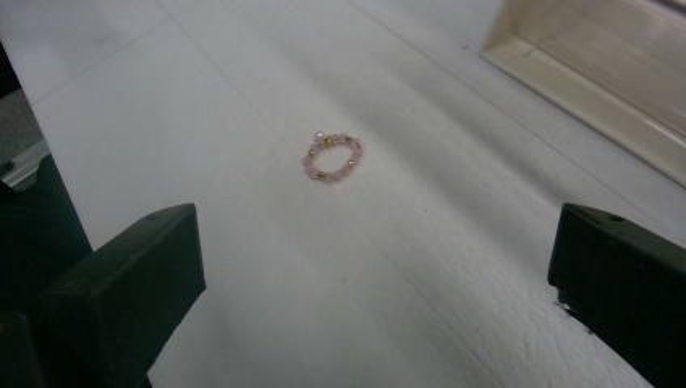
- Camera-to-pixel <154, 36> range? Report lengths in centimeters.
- Around 23.5 centimetres.
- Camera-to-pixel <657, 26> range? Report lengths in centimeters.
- Around 17.8 centimetres.
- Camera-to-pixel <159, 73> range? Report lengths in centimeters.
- Around 22.1 centimetres.
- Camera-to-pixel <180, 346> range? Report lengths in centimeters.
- Around 15.2 centimetres.
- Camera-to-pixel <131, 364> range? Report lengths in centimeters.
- Around 6.3 centimetres.
